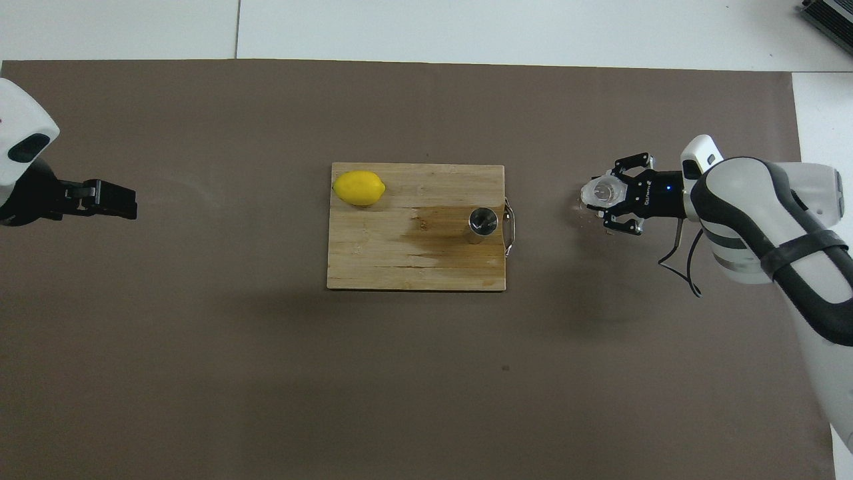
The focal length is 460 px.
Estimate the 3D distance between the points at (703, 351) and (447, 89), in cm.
70.7
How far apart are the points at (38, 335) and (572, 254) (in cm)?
101.7
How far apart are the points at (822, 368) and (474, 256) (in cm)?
52.1
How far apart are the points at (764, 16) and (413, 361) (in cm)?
102.1
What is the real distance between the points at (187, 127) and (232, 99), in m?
0.104
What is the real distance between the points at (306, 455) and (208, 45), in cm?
82.7
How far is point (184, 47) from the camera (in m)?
0.935
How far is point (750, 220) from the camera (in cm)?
49.8
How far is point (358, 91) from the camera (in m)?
0.925
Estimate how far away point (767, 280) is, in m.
0.580
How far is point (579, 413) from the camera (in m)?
0.844
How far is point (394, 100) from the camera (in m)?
0.927
